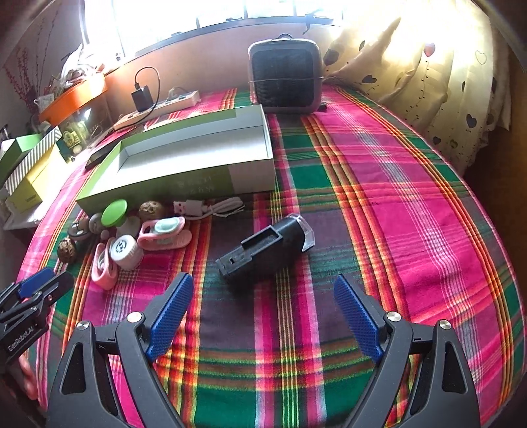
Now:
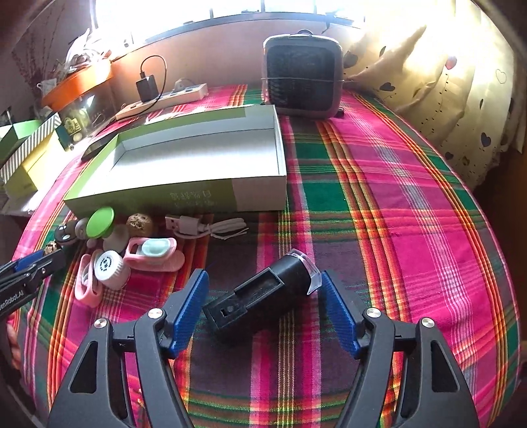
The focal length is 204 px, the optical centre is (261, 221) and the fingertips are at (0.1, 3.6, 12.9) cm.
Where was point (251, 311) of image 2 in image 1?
[255, 258]
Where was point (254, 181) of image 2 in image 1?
[248, 165]
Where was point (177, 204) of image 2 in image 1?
[182, 192]
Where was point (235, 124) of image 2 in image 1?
[227, 124]
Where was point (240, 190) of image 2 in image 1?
[236, 175]
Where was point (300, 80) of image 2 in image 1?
[283, 80]
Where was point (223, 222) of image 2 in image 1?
[223, 202]
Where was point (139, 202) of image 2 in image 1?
[148, 193]
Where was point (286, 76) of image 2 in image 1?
[271, 78]
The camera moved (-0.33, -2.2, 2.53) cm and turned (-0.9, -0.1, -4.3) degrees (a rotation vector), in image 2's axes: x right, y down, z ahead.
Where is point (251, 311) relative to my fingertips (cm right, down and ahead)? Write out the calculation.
Same point in image 1: (255, 258)
Lens distortion: too large to triangulate
Depth ≈ 9.4 cm
Right of the camera ≈ -0.5 cm
Down from the camera ≈ 4.5 cm
Offset = (right, down, depth) - fingertips = (-0.5, 4.5, 9.4) - (0.1, 3.6, 12.9) = (-0.6, 0.9, -3.5) cm
Would the fingertips close on that exact spot? maybe
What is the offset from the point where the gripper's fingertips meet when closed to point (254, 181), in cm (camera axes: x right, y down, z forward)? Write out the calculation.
Same point in image 1: (248, 165)
Lens distortion: too large to triangulate
Depth ≈ 13.6 cm
Right of the camera = (x - centre x) × depth / focal length = (254 - 261) × 13.6 / 204 = -0.5 cm
Down from the camera = (y - centre y) × depth / focal length = (181 - 221) × 13.6 / 204 = -2.7 cm
Offset = (right, down, depth) - fingertips = (-0.5, -2.7, 13.6) - (0.1, 3.6, 12.9) = (-0.6, -6.3, 0.7) cm
Would the fingertips close on that exact spot? no
